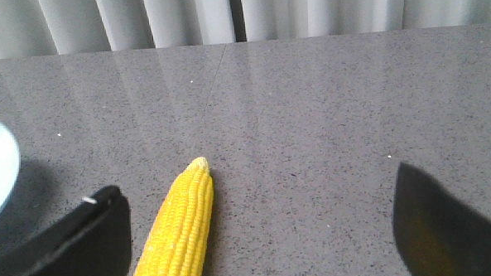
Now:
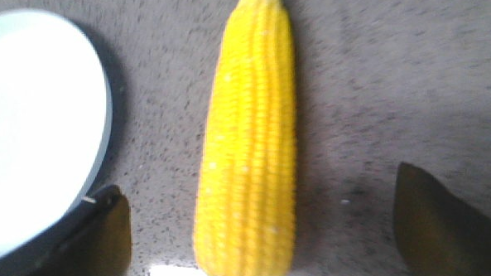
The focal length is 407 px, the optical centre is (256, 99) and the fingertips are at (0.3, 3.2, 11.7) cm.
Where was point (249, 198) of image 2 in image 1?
[171, 263]
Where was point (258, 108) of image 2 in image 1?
[186, 216]
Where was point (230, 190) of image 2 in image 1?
[159, 258]
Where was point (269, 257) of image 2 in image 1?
out of view
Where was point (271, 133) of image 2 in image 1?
[192, 231]
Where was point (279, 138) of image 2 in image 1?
[196, 235]
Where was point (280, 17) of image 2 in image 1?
[208, 178]
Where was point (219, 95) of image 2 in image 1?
[163, 211]
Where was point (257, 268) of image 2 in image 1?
out of view
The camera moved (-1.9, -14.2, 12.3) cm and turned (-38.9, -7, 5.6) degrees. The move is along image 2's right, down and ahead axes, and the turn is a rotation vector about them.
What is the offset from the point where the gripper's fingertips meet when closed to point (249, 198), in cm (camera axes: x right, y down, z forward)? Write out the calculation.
Match in image 1: (171, 263)
Lens distortion: small
With the camera's turn undone = (171, 263) rotated by (38.9, 7, -5.6) degrees = (228, -20)
Shift in y = -20 − 198 = -218 px
Pixels from centre = -20 − 99 = -119 px
Depth = (focal length × move down − pixels from centre × move ahead) ÷ shift = (407 × (-14.2) − (-119) × 12.3) ÷ (-218) = (-5779.4 − (-1463.7)) ÷ (-218) = -4315.7 ÷ (-218) = 19.8 cm
Right of the camera = (x − centre x) × depth ÷ focal length = (249 − 256) × 19.8 ÷ 407 = -0.3 cm
Down from the camera = (y − centre y) × depth ÷ focal length = (198 − 99) × 19.8 ÷ 407 = 4.8 cm
Offset = (right, down, depth) − fingertips = (-0.3, 4.8, 19.8) − (0.3, 3.2, 11.7) = (-0.6, 1.6, 8.1) cm
Between the fingers? no
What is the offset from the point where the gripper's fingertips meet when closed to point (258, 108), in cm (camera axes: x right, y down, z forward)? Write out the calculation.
Match in image 1: (186, 216)
Lens distortion: small
With the camera's turn undone = (186, 216) rotated by (38.9, 7, -5.6) degrees = (234, -68)
Shift in y = -68 − 108 = -176 px
Pixels from centre = -68 − 99 = -167 px
Depth = (focal length × move down − pixels from centre × move ahead) ÷ shift = (407 × (-14.2) − (-167) × 12.3) ÷ (-176) = (-5779.4 − (-2054.1)) ÷ (-176) = -3725.3 ÷ (-176) = 21.2 cm
Right of the camera = (x − centre x) × depth ÷ focal length = (258 − 256) × 21.2 ÷ 407 = 0.1 cm
Down from the camera = (y − centre y) × depth ÷ focal length = (108 − 99) × 21.2 ÷ 407 = 0.5 cm
Offset = (right, down, depth) − fingertips = (0.1, 0.5, 21.2) − (0.3, 3.2, 11.7) = (-0.2, -2.7, 9.5) cm
Between the fingers? no
